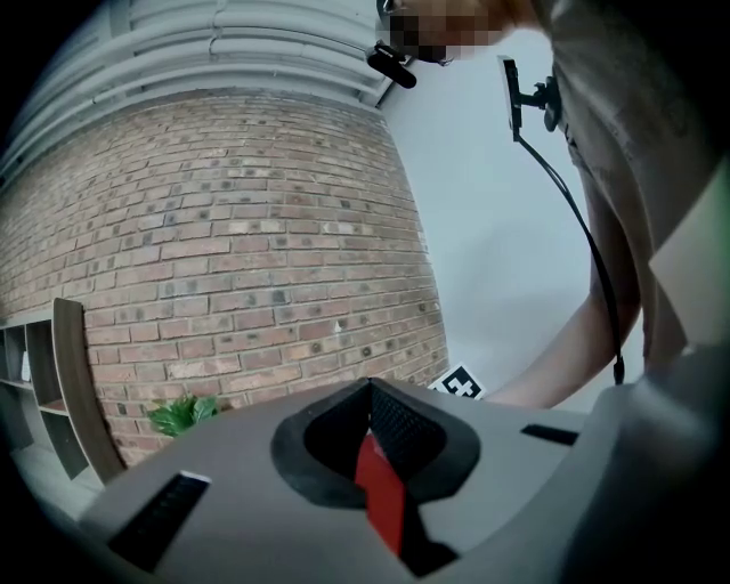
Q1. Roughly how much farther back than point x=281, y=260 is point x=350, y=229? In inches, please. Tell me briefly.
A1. 5.4 inches more distance.

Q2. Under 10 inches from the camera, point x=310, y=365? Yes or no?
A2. No.

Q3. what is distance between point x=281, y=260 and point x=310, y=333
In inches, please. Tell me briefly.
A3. It's about 10.0 inches.

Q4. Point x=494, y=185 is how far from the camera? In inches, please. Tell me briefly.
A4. 21.1 inches from the camera.

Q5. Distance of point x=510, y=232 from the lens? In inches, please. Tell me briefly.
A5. The depth is 20.6 inches.

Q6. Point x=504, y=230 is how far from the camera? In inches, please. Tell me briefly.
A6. It's 21.3 inches away.

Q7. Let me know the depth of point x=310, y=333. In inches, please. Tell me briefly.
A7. The camera is 20.8 inches from point x=310, y=333.

